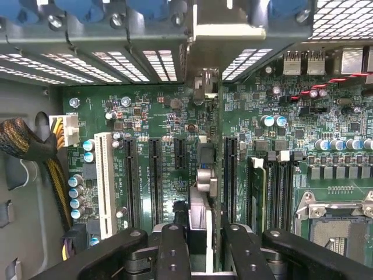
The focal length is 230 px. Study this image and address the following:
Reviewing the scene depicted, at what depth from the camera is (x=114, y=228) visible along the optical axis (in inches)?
7.44

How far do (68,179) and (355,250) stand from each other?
25.5 centimetres

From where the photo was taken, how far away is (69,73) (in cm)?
13.2

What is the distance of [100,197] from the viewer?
181 mm

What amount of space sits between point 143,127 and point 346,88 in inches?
6.62

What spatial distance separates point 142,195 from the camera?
19.4cm

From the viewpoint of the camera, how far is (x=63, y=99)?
18.5cm

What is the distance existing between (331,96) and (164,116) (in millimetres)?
137

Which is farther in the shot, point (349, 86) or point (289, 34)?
point (349, 86)

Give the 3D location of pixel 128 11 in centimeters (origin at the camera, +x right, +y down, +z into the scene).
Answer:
(-1.9, -4.3, 7.4)

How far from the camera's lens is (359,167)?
0.612 ft

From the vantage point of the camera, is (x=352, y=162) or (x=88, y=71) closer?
(x=88, y=71)

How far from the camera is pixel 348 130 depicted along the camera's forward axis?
0.19 meters

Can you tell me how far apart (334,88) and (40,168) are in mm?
237

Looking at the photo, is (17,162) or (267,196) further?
(267,196)

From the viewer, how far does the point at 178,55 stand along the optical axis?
0.10m

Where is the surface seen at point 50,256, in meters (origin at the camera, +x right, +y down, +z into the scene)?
(-0.105, 0.088, 0.176)
